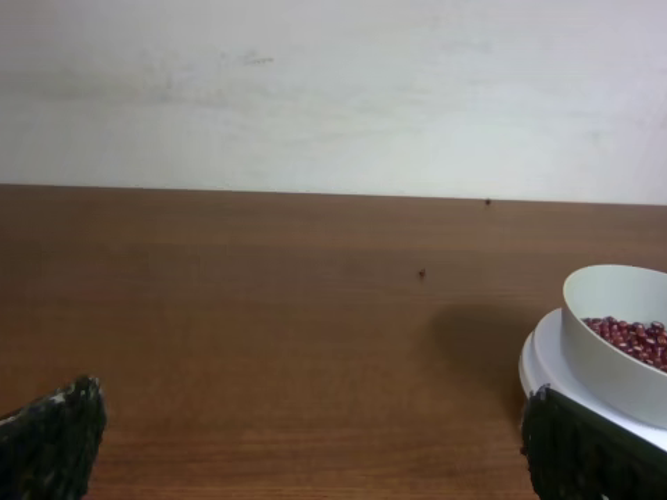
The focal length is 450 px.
Measure the gap from the fingertips to the bowl at [634, 293].
Answer:
13 inches
